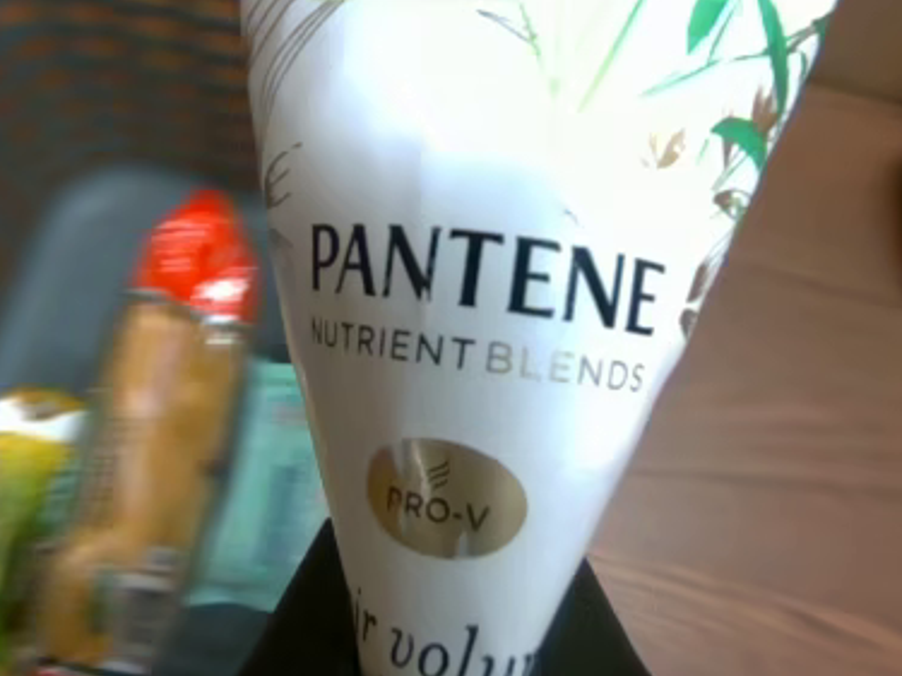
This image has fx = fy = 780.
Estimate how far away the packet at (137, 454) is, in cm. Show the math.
Physical span: about 6.2 cm
Endpoints: (94, 442), (212, 476)
Apparent span = sqrt((212 - 94)^2 + (476 - 442)^2) = 123 px
Distance from the camera = focal length * physical span / apparent span = 780 * 6.2 / 123 = 39.3 cm
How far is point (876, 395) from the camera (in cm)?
51.2
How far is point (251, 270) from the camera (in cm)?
44.3
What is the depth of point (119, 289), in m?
0.462
